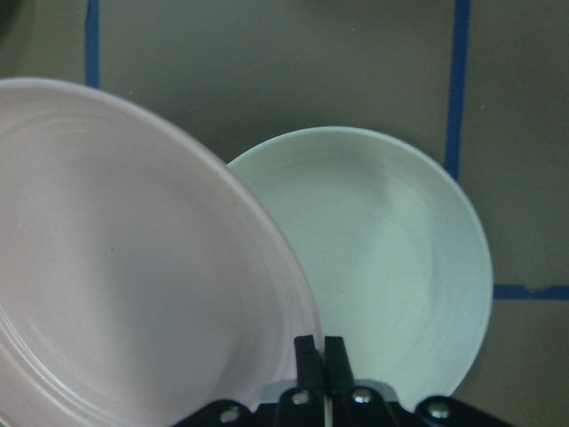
How much further from the lens than the pink plate located at (124, 266) is point (437, 295)? Give it in meters. Point (437, 295) is farther from the camera than the pink plate located at (124, 266) by 0.098 m.
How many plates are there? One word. Two
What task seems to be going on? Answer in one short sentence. The gripper seems to be stacking or unstacking plates.
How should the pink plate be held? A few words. Firmly by the rim, kept level
Which lies at the greater depth: the white plate located at (390, 259) or point (12, 120)? Of the white plate located at (390, 259) and point (12, 120), the more remote from the camera is the white plate located at (390, 259).
